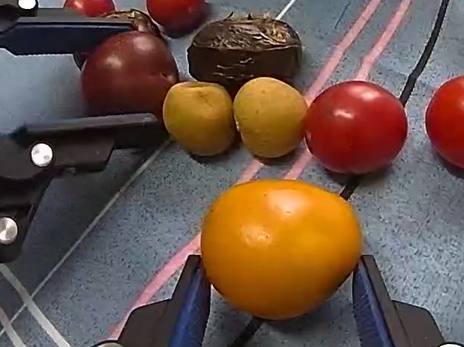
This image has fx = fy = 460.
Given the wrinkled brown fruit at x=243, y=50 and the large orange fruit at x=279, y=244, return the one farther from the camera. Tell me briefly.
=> The farther one is the wrinkled brown fruit.
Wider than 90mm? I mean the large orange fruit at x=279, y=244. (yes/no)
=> No
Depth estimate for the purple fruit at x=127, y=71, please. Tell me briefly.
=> Depth: 160mm.
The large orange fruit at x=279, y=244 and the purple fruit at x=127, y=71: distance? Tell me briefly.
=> It's about 96mm.
